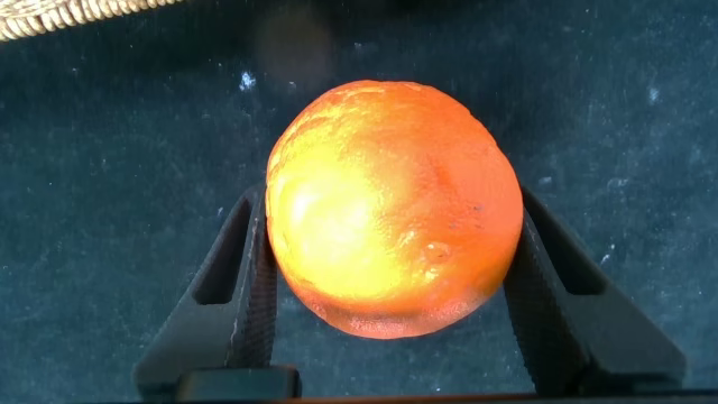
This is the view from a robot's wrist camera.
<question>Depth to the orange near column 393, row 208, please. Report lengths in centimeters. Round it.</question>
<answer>8 centimeters</answer>
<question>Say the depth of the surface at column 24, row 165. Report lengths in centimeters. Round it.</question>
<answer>13 centimeters</answer>
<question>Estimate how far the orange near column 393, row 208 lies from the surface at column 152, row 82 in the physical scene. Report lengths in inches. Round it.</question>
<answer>4 inches</answer>
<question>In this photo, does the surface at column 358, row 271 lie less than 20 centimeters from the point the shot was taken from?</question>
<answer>Yes</answer>
